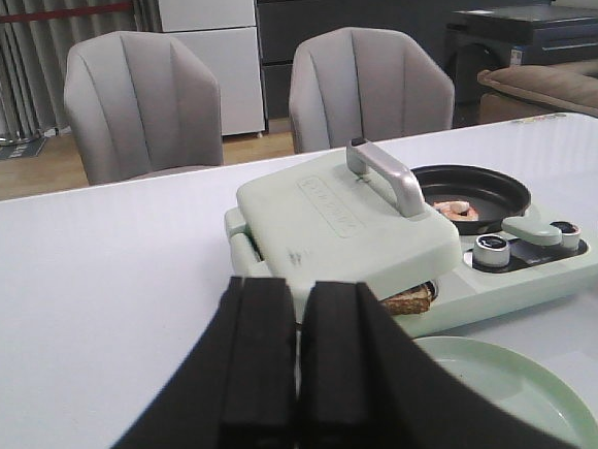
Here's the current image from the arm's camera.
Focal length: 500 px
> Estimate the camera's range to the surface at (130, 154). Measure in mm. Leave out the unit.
1720
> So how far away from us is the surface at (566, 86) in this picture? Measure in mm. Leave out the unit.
1633
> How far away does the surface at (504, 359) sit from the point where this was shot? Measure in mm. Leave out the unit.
448
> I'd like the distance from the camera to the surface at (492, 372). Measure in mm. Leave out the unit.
450
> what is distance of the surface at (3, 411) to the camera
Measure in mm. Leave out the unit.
454
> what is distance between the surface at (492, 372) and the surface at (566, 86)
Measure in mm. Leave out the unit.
1493
